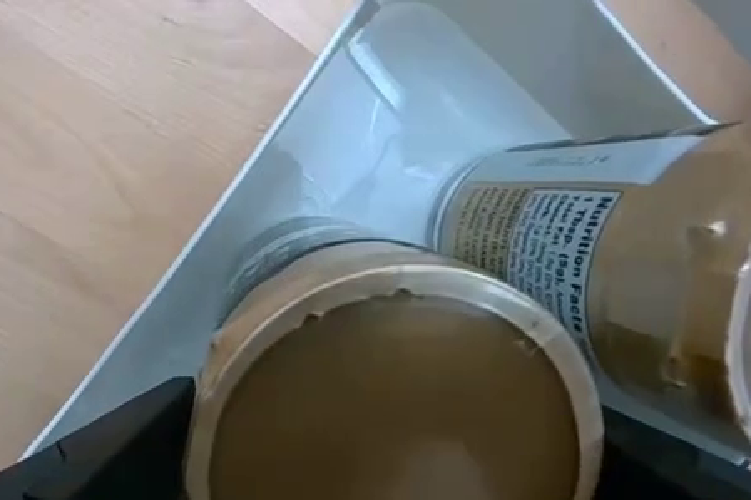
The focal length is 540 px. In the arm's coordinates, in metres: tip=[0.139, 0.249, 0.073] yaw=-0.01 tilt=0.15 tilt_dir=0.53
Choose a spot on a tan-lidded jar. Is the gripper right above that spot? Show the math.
Tan-lidded jar: at (395, 442)
Where the gripper would land: (359, 394)
Offset right in the image ≈ -0.002 m
Offset up in the image ≈ 0.008 m (as if seen from straight overhead; perspective puts the point's pixel below the landing spot)
Image right, in the arm's axes = (cos(yaw), sin(yaw)) = (cos(-0.01), sin(-0.01)) = (1.000, -0.010)
Image up, in the arm's axes = (-sin(yaw), cos(yaw)) = (0.010, 1.000)
Move = offset right × image right + offset up × image up = -0.002 × (1.000, -0.010) + 0.008 × (0.010, 1.000) = (-0.002, 0.008) m
Target = tip + move = (0.139, 0.249) + (-0.002, 0.008) = (0.137, 0.257) m
Length of the move = √((-0.002)² + 0.008²) = 0.008 m
Lined up (within 0.02 m)? 0.008 < 0.02, so yes
